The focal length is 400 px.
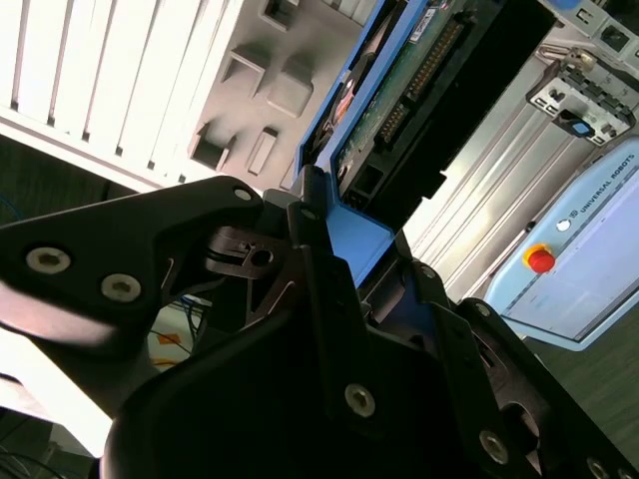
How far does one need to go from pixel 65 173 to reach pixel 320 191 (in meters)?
1.514

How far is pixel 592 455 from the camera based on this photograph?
8.6cm

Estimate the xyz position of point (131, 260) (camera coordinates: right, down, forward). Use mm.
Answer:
(-36, 5, 75)

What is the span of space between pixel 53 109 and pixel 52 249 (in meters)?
0.486

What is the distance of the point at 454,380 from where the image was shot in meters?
0.082

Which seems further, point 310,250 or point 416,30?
point 416,30

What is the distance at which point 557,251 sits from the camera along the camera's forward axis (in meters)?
0.504

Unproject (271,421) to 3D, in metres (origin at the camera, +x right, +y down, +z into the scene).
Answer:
(-0.008, 0.030, 0.064)

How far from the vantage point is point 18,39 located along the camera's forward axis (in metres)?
0.416

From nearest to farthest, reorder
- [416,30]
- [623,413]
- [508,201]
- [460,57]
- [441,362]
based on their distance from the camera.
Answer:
[441,362] < [460,57] < [416,30] < [508,201] < [623,413]

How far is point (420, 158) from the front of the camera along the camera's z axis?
12.9cm

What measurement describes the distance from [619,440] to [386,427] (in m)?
2.819

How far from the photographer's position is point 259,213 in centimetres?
11.2

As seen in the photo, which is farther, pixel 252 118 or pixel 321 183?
pixel 252 118

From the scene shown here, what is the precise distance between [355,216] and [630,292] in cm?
61.8

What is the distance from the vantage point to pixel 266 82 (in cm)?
42.7

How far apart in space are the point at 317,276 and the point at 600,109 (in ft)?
1.129

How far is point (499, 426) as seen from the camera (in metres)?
0.076

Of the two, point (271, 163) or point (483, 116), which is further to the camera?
point (271, 163)

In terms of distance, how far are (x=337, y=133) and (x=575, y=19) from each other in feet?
0.659

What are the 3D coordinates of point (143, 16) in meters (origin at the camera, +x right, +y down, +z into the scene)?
(-0.181, -0.228, 0.404)

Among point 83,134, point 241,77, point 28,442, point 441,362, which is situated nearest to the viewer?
point 441,362

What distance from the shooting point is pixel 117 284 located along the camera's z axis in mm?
69
